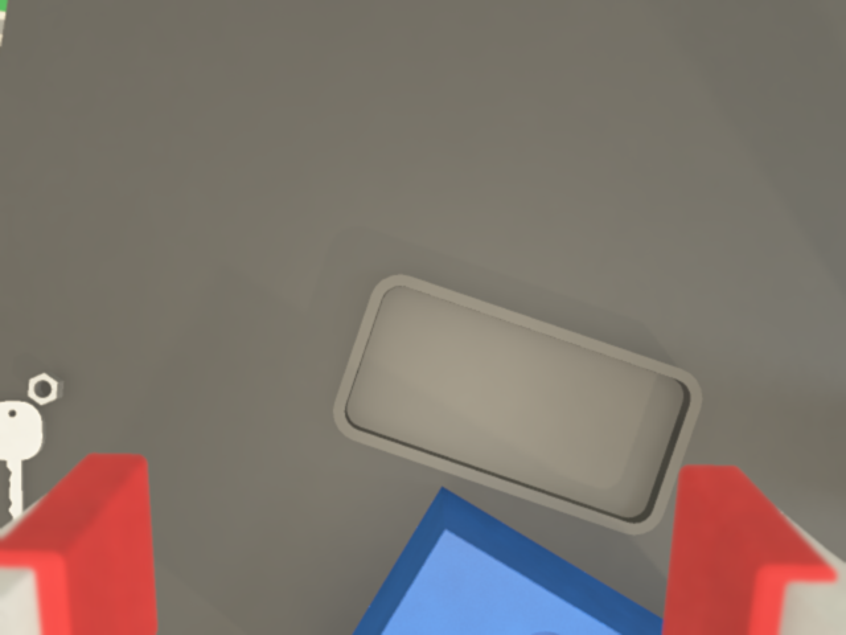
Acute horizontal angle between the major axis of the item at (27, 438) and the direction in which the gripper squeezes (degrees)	88
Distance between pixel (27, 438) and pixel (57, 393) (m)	0.03
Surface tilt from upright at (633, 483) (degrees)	90
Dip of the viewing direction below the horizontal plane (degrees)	89
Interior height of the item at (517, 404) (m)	0.01
